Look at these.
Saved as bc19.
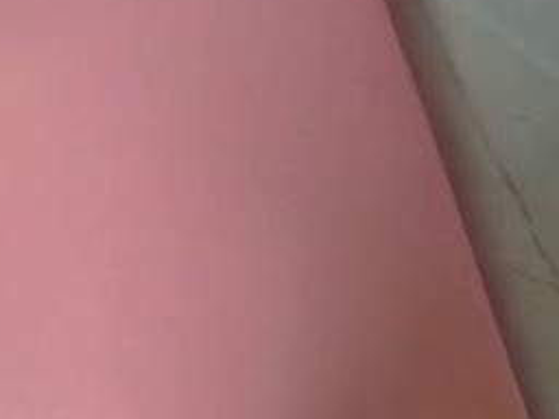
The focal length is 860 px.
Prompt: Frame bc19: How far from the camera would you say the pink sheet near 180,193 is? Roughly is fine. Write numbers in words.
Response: ninety-one millimetres

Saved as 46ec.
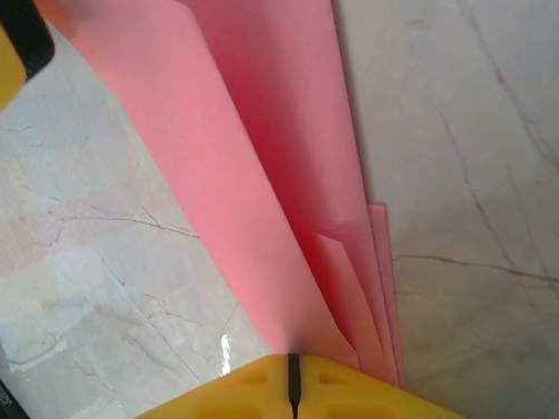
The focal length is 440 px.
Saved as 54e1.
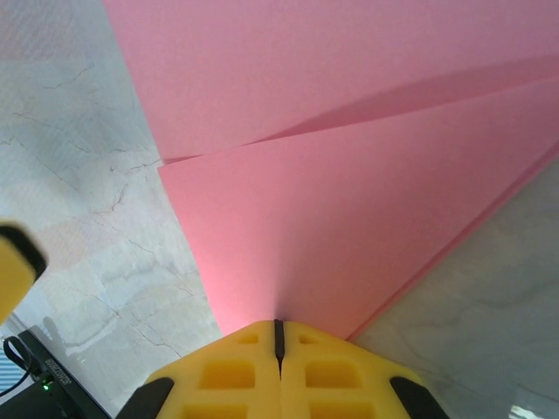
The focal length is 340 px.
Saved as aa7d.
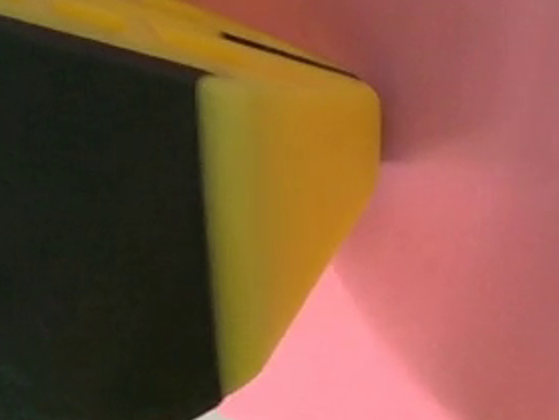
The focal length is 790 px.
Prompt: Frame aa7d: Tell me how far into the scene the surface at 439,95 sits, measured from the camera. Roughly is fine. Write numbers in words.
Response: one hundred three millimetres

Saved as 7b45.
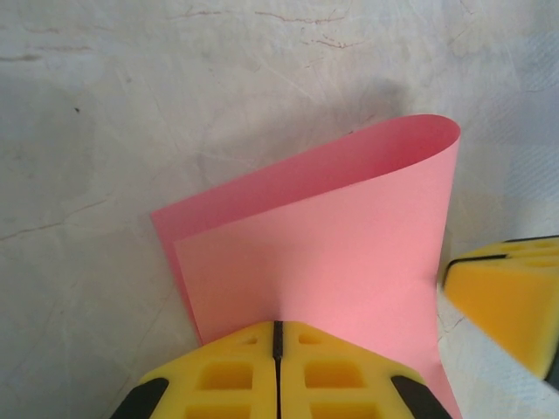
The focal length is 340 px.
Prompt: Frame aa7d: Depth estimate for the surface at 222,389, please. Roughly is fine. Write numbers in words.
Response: eighty-five millimetres

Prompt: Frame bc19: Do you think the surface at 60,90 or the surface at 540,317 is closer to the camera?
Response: the surface at 540,317

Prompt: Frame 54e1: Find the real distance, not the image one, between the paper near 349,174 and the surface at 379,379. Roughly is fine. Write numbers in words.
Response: thirty-seven millimetres

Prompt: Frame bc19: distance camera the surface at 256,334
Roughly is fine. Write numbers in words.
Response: ninety-one millimetres

